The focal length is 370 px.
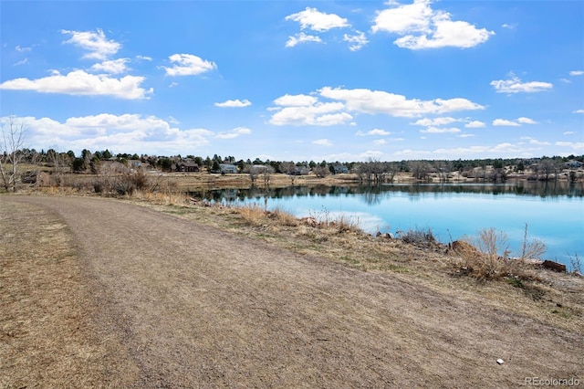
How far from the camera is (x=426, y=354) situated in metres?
3.82

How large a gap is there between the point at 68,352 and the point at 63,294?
1.92 metres

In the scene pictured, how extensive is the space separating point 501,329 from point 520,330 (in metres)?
0.23

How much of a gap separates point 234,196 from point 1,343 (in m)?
38.9

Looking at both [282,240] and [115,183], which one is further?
[115,183]

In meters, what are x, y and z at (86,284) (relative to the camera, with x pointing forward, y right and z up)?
(5.76, -3.23, -1.41)

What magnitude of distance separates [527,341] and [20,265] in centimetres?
821

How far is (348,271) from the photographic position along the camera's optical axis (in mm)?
6957

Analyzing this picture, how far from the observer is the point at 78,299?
512 centimetres

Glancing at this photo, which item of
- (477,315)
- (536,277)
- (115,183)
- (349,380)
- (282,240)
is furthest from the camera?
(115,183)

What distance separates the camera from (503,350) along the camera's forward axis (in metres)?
3.97

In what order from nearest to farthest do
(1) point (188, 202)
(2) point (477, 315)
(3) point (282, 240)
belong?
(2) point (477, 315)
(3) point (282, 240)
(1) point (188, 202)

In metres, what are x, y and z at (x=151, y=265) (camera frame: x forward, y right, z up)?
(6.99, -2.68, -1.35)

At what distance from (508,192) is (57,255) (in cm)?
5532

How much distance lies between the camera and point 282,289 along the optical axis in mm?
5793

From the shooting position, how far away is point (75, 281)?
5.90 m

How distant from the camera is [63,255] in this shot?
7621mm

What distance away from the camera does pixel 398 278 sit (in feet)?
21.6

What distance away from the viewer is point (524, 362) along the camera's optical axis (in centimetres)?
374

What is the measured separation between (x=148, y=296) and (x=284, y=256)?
3.40m

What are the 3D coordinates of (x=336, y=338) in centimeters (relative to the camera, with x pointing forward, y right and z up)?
(414, 50, -162)

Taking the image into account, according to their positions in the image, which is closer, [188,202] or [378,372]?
[378,372]

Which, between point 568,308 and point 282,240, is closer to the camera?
point 568,308
